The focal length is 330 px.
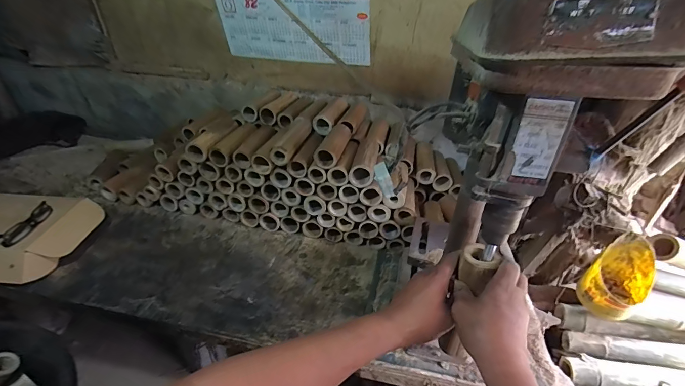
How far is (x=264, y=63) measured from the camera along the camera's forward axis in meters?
1.106

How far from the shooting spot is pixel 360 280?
794 millimetres

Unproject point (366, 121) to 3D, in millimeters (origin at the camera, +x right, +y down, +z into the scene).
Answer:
(77, -229, 1067)

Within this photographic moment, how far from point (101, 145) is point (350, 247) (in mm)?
1070

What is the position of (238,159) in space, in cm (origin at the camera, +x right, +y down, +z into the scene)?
(-26.4, -8.5, 83.6)

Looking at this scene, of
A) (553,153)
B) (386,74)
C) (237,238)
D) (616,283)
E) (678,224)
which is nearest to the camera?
(553,153)

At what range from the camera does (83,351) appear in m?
1.209

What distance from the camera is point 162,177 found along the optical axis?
2.993 feet

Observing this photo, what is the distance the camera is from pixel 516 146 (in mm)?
331

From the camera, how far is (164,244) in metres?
0.855

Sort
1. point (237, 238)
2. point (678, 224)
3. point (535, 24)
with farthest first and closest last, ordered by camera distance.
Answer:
point (678, 224) > point (237, 238) > point (535, 24)

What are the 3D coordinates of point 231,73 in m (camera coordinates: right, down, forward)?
(-0.386, -0.416, 1.157)

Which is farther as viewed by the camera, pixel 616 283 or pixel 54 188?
pixel 54 188

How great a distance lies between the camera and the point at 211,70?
1.169m

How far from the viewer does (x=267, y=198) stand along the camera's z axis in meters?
0.884

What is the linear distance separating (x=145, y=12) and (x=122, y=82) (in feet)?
1.005

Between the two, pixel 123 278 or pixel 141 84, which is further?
pixel 141 84

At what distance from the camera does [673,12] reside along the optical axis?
0.226 metres

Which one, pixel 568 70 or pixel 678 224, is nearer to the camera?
pixel 568 70

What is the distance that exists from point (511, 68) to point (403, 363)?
540 mm

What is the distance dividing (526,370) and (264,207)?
710 millimetres

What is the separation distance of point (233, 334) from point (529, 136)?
2.019 ft

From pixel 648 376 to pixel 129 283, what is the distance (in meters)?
1.124
